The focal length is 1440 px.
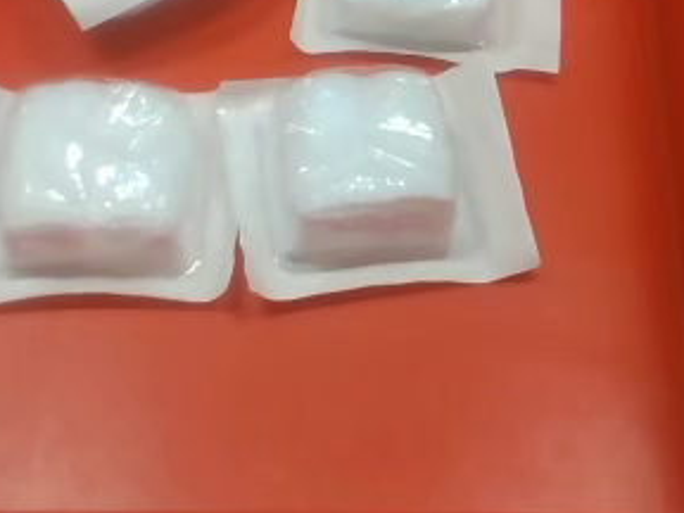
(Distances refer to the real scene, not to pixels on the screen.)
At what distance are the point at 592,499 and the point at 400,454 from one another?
5.2cm

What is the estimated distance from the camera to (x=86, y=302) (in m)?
0.411

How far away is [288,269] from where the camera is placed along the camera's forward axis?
409 mm

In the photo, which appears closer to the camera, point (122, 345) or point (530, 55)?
point (122, 345)

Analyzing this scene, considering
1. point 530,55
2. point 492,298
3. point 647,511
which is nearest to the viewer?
point 647,511

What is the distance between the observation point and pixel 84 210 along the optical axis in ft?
1.294

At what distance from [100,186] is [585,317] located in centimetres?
13.9

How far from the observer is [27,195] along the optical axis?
1.297ft

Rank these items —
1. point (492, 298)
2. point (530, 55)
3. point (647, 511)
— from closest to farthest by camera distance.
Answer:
point (647, 511) < point (492, 298) < point (530, 55)

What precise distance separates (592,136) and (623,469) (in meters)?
0.107

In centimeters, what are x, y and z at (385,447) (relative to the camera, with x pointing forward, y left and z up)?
(39.0, -1.2, -5.1)

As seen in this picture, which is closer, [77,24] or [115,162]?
[115,162]

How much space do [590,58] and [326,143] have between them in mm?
104

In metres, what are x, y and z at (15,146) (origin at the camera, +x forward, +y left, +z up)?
(0.404, 0.088, 0.030)

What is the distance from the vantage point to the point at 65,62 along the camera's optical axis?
0.450m

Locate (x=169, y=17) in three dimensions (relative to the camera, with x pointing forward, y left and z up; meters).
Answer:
(0.459, 0.054, 0.075)

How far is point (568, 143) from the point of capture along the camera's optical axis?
0.437m

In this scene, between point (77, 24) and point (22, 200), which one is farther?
point (77, 24)

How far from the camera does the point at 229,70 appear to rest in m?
0.449

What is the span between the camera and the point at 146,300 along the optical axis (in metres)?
0.411

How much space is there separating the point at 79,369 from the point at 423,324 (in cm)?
9.4

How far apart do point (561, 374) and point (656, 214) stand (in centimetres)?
6.1

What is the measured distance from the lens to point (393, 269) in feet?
1.350
